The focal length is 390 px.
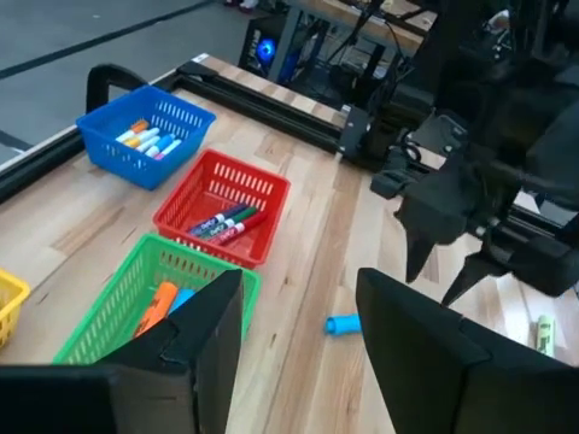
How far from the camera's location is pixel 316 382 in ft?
1.170

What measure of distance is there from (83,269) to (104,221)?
68 millimetres

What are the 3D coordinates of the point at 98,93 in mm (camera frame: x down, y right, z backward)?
(-191, -296, -588)

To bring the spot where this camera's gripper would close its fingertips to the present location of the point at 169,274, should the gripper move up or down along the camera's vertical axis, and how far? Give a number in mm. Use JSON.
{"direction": "down", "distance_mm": 34}

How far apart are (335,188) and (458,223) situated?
0.330 meters

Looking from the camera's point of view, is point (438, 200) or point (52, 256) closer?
point (438, 200)

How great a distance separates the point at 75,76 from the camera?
2223 millimetres

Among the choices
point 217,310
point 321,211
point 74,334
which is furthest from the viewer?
point 321,211

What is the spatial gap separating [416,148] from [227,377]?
2.304ft

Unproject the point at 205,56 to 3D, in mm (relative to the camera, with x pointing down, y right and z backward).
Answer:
(-347, -182, -835)

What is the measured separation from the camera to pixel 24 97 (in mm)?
1924

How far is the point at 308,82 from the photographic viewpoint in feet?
8.713

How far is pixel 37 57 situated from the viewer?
2.245m

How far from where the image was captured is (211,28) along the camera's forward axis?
3.530 metres

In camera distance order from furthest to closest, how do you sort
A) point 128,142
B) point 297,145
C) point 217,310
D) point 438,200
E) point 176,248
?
1. point 297,145
2. point 128,142
3. point 176,248
4. point 438,200
5. point 217,310

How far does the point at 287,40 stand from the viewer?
6.298ft

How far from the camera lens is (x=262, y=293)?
1.352ft

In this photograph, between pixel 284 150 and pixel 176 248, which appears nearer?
pixel 176 248

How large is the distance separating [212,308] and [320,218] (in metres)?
0.468

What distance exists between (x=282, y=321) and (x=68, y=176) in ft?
0.975

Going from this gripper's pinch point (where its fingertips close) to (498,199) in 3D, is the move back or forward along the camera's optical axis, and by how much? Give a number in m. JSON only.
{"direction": "forward", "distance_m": 0.195}

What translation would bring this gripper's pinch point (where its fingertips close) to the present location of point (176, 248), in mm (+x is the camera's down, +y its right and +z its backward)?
(9, -105, -236)

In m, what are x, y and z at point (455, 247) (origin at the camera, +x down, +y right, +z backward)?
(0.046, 0.248, -0.599)

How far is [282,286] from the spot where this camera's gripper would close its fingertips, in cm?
32.4

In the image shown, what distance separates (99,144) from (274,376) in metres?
0.318

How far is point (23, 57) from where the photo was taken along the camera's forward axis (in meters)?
2.193
